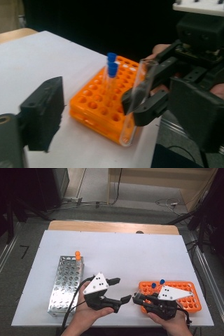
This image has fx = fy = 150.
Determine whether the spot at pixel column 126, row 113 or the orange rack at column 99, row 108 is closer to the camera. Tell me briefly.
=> The spot at pixel column 126, row 113 is nearer.
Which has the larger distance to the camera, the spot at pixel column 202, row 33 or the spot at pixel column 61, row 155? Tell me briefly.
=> The spot at pixel column 61, row 155, by depth.
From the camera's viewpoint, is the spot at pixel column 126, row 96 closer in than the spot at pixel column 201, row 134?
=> no
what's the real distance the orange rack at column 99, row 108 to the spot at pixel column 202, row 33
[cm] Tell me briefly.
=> It comes to 18.0 centimetres.
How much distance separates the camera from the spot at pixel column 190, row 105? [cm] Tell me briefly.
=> Close to 8.4 centimetres.
